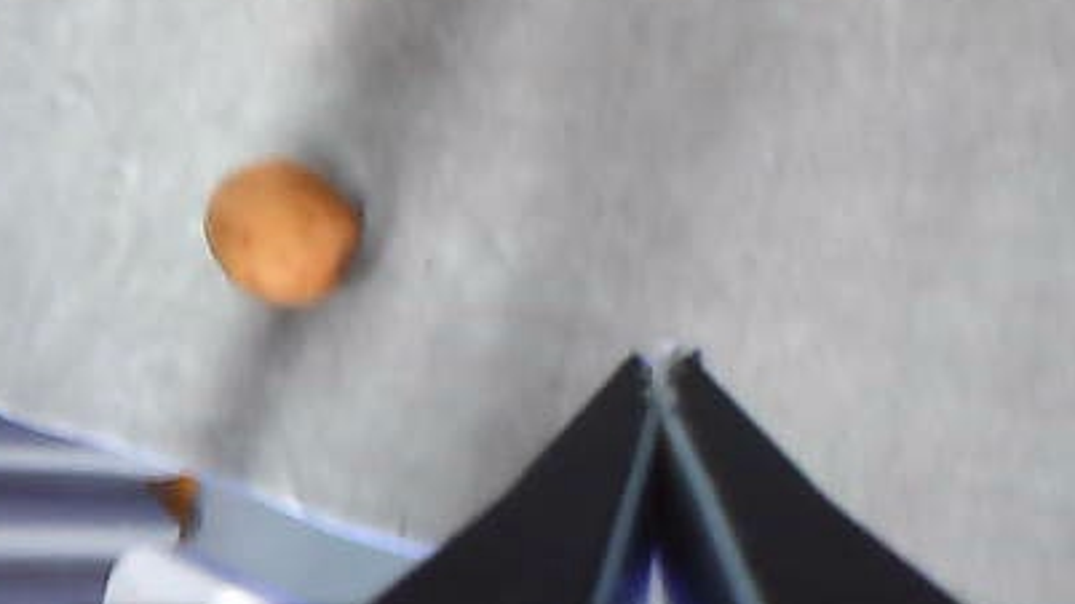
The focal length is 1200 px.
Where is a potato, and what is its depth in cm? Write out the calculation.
Position in the image: (284, 231)
Edge pixels: (226, 174), (338, 285)
Size in the image = √((338 − 226)² + (285 − 174)²) = 158 px
True size ≈ 7.8 cm
Depth = focal length × true size ÷ size in the image = 1200 × 7.8 ÷ 158 = 59.2 cm
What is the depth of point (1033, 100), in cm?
42.1
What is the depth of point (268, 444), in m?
0.601
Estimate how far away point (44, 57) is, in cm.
82.6
